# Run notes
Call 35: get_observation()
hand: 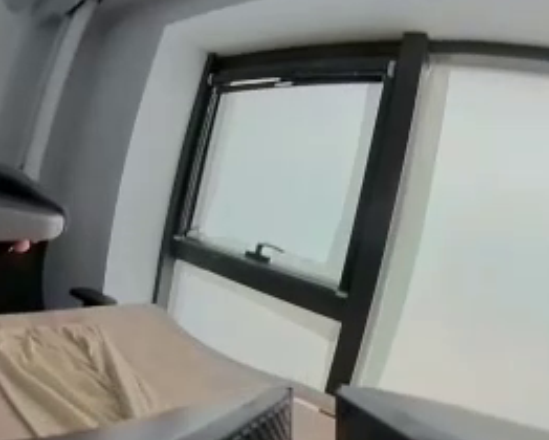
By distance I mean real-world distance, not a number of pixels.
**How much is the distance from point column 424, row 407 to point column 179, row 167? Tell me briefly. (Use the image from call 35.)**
About 1434 mm.

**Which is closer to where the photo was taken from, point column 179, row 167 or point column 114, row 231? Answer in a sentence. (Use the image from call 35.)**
Point column 114, row 231 is closest.

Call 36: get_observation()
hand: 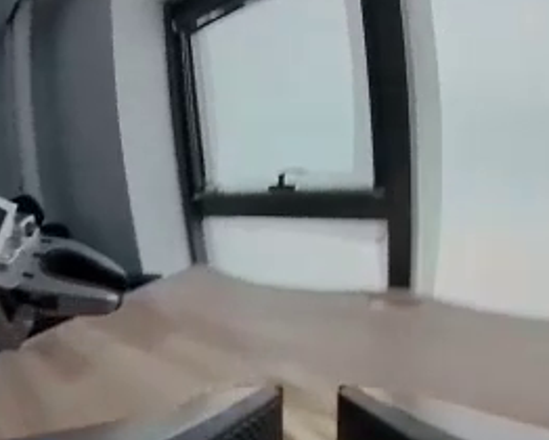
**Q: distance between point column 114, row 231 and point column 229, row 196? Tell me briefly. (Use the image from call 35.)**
About 498 mm apart.

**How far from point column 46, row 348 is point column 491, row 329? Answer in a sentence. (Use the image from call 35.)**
I'd say 1133 mm.

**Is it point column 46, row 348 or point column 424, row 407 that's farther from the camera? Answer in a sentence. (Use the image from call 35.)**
That would be point column 46, row 348.

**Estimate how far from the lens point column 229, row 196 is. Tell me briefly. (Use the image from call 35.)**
1365 mm, roughly.

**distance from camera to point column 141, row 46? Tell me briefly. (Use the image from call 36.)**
1170 mm from the camera.

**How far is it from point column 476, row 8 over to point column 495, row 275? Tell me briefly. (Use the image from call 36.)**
approx 804 mm

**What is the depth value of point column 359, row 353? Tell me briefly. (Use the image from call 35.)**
Roughly 864 mm from the viewpoint.

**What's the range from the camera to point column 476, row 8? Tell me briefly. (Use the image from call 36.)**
698 mm, roughly.

